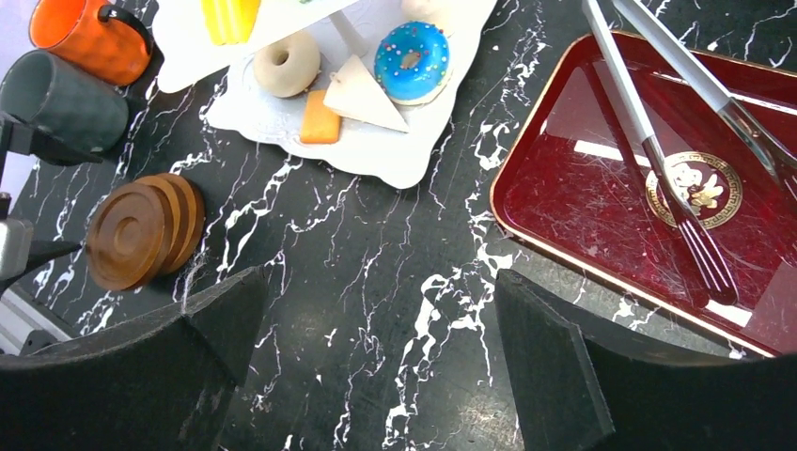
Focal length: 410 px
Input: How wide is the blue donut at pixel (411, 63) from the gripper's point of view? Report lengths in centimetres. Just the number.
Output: 6.4
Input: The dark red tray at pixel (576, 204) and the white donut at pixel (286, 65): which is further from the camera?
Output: white donut
